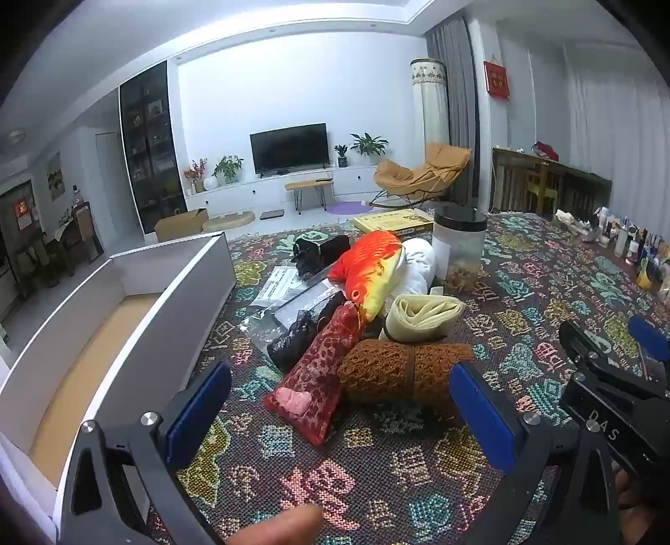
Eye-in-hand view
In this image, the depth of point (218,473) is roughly 0.17 m.
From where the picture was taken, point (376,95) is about 2.27 m away.
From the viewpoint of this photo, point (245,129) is 2.39 m away.
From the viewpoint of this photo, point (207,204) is 2.64 m away.
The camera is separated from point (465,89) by 1.77 m.
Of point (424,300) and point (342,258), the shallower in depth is point (424,300).
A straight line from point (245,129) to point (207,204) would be 0.98 m long.
